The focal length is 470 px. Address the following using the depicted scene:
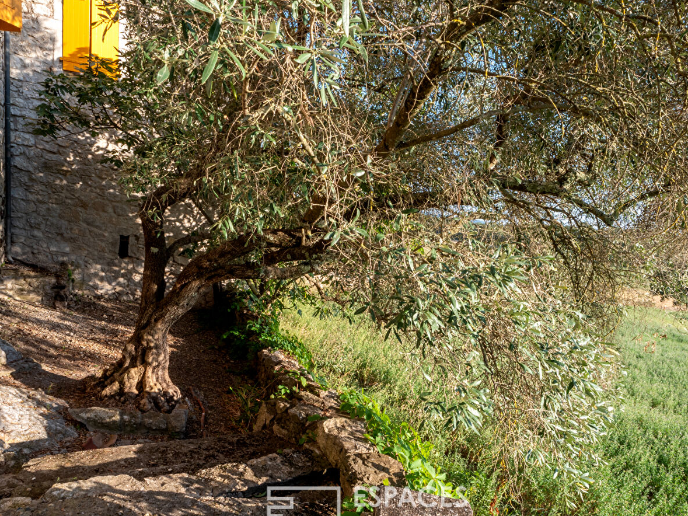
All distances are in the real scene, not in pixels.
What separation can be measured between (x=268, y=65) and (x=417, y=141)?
116 centimetres

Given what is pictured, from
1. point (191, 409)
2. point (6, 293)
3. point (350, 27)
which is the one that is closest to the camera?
point (350, 27)

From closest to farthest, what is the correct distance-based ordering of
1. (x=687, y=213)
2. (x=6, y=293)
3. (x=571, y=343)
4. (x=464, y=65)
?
(x=687, y=213), (x=571, y=343), (x=464, y=65), (x=6, y=293)

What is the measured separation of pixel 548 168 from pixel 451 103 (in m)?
1.03

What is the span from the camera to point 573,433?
10.5ft

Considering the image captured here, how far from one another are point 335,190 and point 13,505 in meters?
2.71

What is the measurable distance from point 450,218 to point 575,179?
1347mm

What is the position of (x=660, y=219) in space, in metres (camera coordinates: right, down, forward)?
(2.00, -0.24, 2.79)

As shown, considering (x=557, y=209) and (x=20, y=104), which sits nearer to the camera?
(x=557, y=209)

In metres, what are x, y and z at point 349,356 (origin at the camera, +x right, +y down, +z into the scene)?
(0.11, 1.48, 7.12)

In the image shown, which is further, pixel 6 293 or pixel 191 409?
pixel 6 293

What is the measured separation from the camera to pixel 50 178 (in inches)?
324

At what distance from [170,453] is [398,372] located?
348 cm

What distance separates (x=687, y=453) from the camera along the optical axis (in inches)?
272

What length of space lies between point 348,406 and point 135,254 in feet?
20.7

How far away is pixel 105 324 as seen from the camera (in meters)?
7.78

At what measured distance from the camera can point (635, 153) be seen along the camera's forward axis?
2.81m

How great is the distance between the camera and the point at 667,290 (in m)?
4.82

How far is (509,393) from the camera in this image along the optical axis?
3.17 meters

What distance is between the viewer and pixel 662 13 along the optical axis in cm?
273

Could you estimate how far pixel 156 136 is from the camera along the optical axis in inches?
234

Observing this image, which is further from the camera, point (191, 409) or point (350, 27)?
point (191, 409)

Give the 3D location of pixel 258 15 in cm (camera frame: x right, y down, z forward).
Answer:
(-36, -102, 200)
